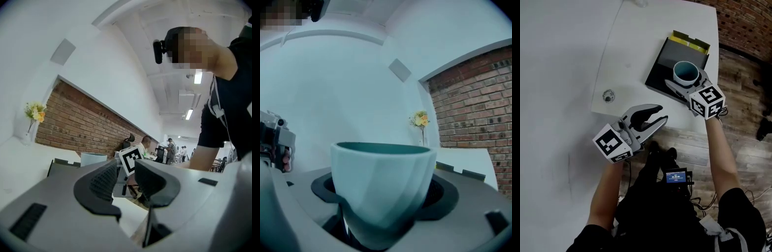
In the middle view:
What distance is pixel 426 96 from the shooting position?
0.662 meters

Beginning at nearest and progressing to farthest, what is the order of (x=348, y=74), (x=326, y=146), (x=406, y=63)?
(x=326, y=146) < (x=348, y=74) < (x=406, y=63)

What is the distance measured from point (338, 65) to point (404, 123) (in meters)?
0.758

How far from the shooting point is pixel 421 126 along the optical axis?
1.650 ft

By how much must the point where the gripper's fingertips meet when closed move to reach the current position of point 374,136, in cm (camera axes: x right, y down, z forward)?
(-7.3, 2.2, 41.2)

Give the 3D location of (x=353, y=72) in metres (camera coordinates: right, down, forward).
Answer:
(-0.253, -0.434, 0.487)

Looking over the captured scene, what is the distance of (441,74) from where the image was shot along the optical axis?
0.543m

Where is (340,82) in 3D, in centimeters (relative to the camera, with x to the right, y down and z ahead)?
(-31.7, -31.3, 43.2)

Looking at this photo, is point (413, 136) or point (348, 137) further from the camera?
point (413, 136)

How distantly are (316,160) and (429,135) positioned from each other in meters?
0.871

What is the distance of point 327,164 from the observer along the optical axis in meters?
0.342

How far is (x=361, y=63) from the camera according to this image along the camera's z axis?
20.75 inches

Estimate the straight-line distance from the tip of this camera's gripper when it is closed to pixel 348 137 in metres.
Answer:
0.393

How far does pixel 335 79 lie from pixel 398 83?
0.586 meters

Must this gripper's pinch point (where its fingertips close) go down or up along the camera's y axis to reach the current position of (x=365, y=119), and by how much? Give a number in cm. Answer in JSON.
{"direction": "up", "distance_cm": 9.6}

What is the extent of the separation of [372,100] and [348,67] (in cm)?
35.0

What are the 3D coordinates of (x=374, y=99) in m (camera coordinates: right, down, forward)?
(-0.089, -0.209, 0.554)

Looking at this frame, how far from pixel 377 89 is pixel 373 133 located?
1.197ft

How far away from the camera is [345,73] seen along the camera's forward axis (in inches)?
17.81

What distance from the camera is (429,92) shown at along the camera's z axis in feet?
2.281

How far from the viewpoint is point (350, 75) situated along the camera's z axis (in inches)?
18.61

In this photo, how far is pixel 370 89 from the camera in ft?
1.800

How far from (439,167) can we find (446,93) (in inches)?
26.40

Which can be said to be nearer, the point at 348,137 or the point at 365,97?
the point at 348,137

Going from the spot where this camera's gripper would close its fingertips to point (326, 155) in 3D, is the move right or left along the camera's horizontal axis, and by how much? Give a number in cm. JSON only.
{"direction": "left", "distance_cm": 33.8}

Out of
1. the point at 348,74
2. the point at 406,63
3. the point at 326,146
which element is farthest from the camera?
the point at 406,63

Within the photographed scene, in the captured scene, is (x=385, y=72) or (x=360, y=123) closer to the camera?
(x=360, y=123)
